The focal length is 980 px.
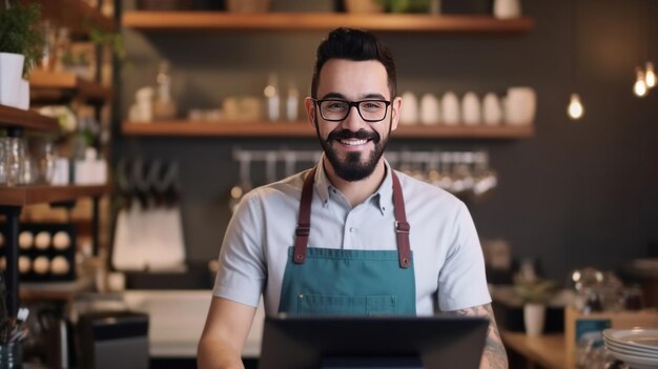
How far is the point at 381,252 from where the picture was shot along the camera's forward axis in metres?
2.32

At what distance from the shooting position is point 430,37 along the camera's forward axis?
17.4 feet

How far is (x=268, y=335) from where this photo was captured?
168cm

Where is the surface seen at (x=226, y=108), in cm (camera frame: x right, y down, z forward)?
(-53, -39, 508)

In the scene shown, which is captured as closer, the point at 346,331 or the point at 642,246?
the point at 346,331

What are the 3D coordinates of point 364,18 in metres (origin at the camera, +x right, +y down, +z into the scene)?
(0.18, -0.85, 5.00)

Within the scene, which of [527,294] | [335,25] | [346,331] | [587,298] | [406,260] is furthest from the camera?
[335,25]

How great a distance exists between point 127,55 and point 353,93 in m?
3.32

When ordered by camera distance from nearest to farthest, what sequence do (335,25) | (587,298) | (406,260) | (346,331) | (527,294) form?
1. (346,331)
2. (406,260)
3. (587,298)
4. (527,294)
5. (335,25)

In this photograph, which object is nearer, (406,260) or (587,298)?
(406,260)

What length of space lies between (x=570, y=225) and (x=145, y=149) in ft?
7.70

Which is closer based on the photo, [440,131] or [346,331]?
[346,331]

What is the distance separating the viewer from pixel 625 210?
17.5 feet

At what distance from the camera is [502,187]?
5344mm

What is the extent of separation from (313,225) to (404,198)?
236mm

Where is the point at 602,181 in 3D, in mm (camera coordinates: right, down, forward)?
(1494, -17, 5332)

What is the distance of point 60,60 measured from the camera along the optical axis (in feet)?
14.4

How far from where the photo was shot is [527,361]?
433cm

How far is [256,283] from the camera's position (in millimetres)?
2320

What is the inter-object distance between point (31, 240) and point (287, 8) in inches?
77.3

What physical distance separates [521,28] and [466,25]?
29 centimetres

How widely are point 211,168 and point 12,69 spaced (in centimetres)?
251

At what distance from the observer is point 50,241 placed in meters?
4.12
